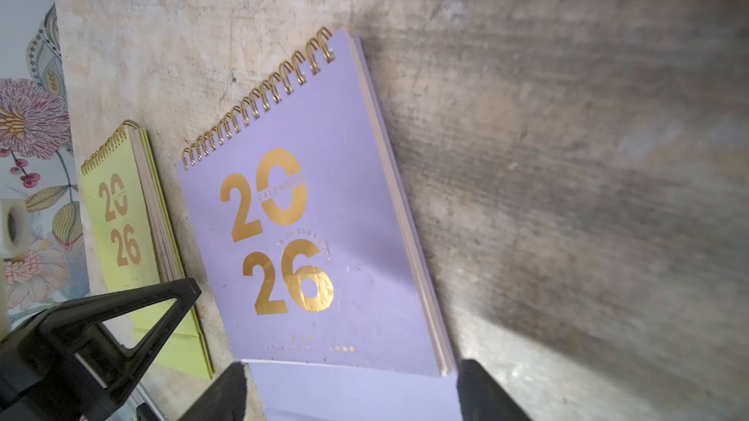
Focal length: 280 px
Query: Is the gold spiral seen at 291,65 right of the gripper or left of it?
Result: left
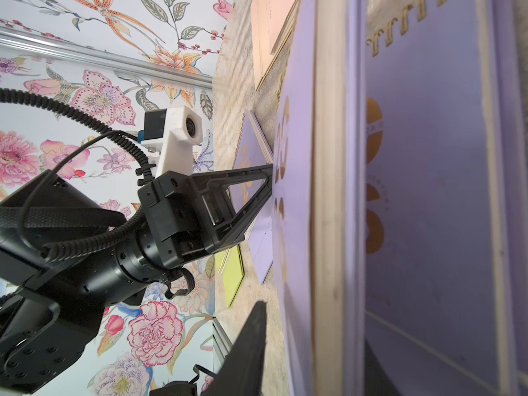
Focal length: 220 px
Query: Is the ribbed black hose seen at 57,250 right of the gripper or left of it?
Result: left
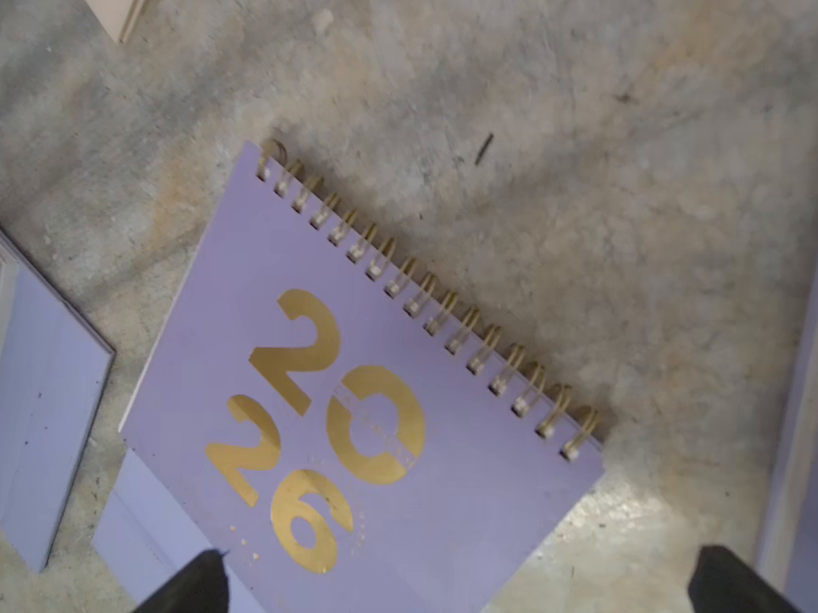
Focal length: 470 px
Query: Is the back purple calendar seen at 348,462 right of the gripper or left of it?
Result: left
